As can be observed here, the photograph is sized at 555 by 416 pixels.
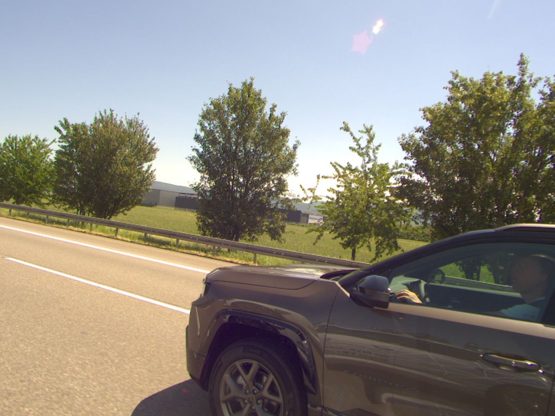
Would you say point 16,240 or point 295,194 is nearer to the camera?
point 16,240

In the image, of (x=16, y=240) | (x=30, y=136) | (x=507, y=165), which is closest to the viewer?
(x=16, y=240)

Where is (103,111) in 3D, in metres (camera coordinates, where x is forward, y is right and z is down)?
(24.61, -10.62, -5.68)

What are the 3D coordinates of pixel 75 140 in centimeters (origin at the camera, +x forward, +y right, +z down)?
(2629, -1326, -427)

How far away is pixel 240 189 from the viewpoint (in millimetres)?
19846

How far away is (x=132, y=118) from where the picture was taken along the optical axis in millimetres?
27128

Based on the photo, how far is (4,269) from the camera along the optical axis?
7635mm

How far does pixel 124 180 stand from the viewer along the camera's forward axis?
25.6 metres

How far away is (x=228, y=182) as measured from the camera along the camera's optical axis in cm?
2031

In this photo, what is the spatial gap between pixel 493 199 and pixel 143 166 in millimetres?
21765

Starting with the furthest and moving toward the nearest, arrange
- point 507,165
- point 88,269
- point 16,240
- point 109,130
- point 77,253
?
point 109,130 > point 507,165 > point 16,240 > point 77,253 > point 88,269

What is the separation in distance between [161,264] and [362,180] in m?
9.60

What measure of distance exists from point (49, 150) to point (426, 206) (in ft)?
108

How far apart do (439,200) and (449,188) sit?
2.20 ft

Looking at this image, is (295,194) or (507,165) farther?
(295,194)

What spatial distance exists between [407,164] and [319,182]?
495 centimetres

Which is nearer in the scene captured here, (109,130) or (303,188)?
(303,188)

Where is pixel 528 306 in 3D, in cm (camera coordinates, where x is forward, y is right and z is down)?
(320, 198, 75)

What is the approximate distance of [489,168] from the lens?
57.2 ft

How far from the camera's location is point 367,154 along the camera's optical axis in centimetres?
1886

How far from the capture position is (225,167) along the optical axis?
788 inches

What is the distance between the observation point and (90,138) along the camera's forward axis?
26044mm

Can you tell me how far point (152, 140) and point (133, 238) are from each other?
839cm
